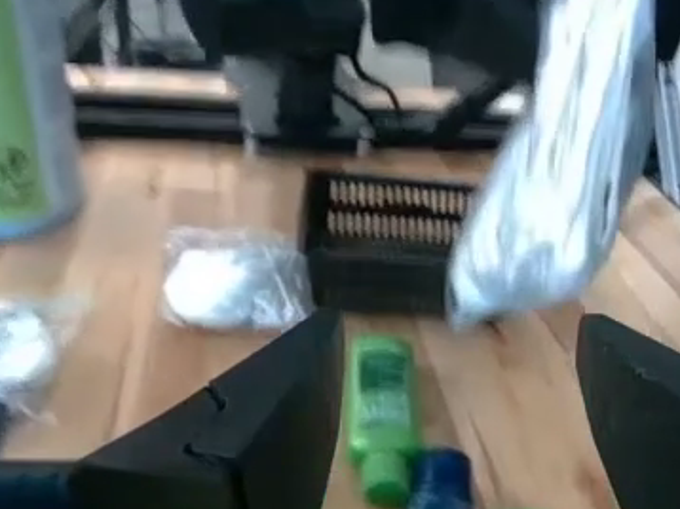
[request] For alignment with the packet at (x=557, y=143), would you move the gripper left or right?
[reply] Should be right.
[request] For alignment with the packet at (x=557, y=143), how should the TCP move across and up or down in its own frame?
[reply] You'd move 0.022 m to the right and 0.031 m up.
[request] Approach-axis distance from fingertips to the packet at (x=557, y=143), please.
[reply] Estimated 0.034 m.
